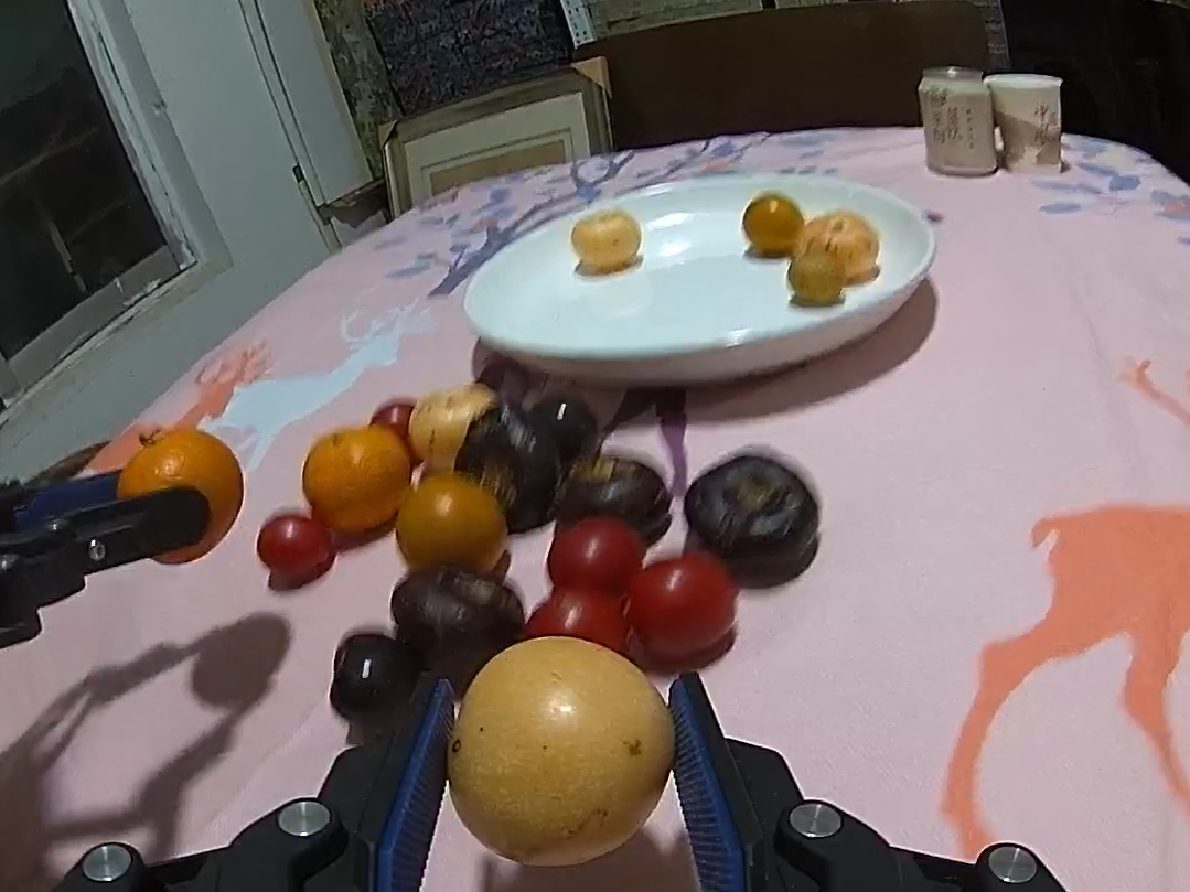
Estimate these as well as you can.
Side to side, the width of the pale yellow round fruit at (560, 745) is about 3.6cm.
